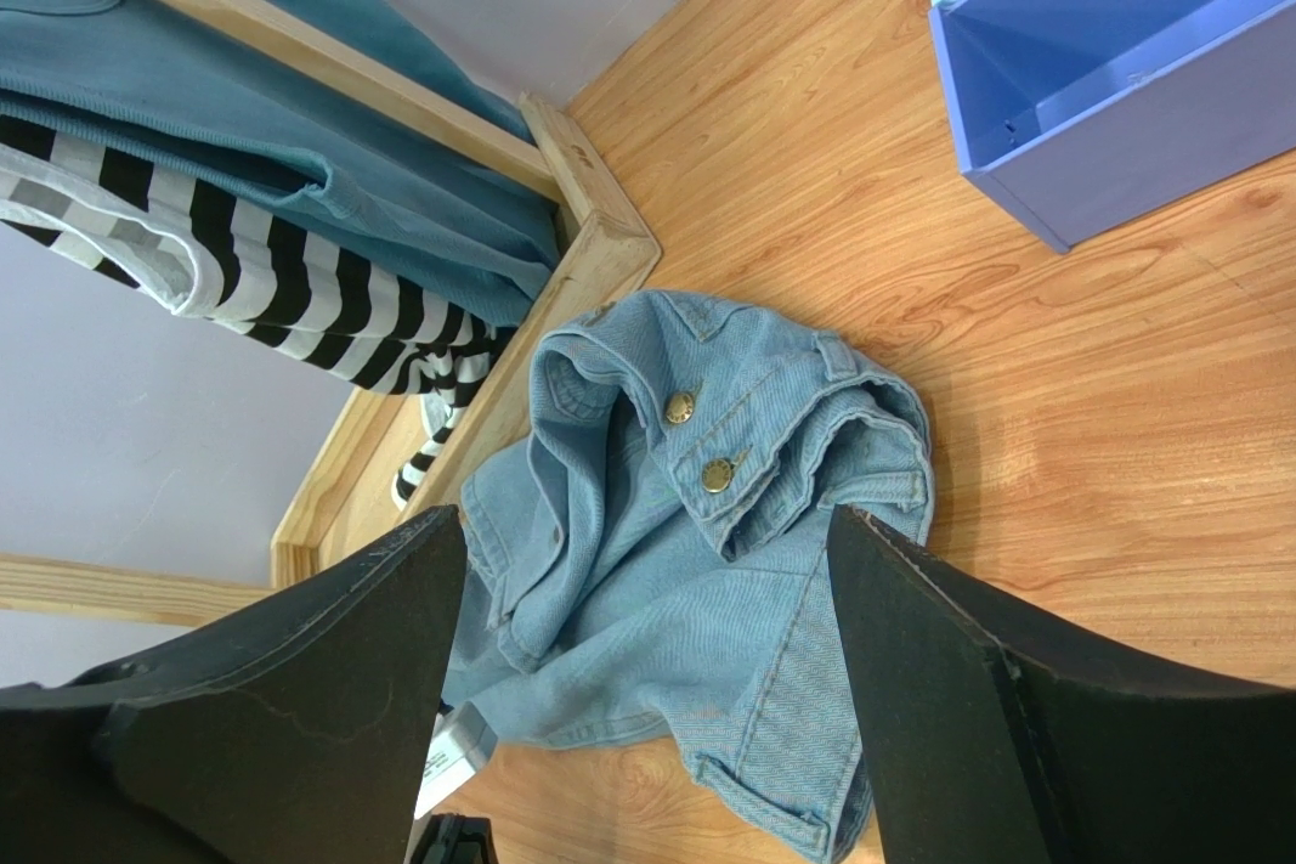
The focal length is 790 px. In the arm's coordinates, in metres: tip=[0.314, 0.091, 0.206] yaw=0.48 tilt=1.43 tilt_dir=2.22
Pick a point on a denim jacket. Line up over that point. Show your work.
Denim jacket: at (648, 630)
Going straight down, the gripper lands at: (1079, 655)
Offset right in the picture ≈ -0.179 m
Offset up in the picture ≈ 0.033 m
Picture right, in the arm's axes = (cos(yaw), sin(yaw)) = (cos(0.48), sin(0.48)) = (0.887, 0.462)
Picture up, in the arm's axes = (-sin(yaw), cos(yaw)) = (-0.462, 0.887)
Move = offset right × picture right + offset up × picture up = -0.179 × (0.887, 0.462) + 0.033 × (-0.462, 0.887) = (-0.174, -0.053) m
Goal = tip + move = (0.314, 0.091) + (-0.174, -0.053) = (0.140, 0.038) m
Distance to move = √((-0.174)² + (-0.053)²) = 0.182 m
Lined up before the move (within 0.02 m)? 0.182 ≥ 0.02, so no
